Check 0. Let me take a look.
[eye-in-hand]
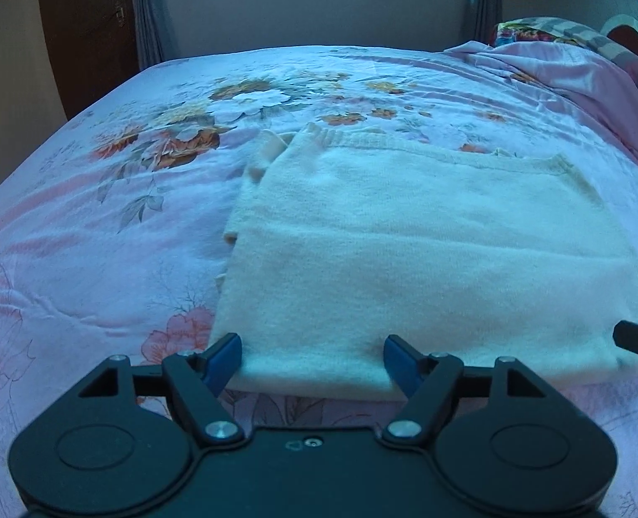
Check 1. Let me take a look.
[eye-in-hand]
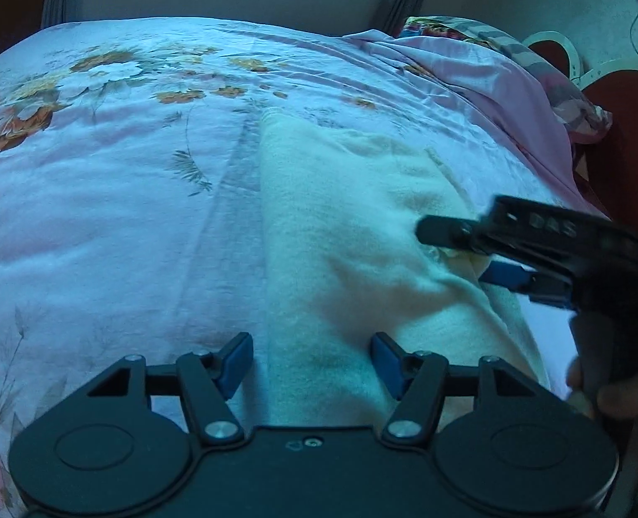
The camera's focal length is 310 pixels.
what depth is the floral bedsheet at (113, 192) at It's roughly 189 mm from the lens.
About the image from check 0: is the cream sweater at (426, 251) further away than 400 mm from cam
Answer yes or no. no
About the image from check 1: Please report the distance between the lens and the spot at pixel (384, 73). It's roughly 629 mm from the lens.
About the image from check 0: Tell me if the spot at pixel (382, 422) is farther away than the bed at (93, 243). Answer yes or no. no
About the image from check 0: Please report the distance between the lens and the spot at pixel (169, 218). About 256 mm.
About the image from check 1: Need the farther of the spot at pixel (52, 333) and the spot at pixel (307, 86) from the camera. My answer is the spot at pixel (307, 86).
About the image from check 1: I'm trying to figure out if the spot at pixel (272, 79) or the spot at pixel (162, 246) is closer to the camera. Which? The spot at pixel (162, 246) is nearer the lens.
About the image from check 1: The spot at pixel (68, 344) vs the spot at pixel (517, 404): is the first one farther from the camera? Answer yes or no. yes
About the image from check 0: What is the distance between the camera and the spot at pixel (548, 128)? Close to 416 mm.
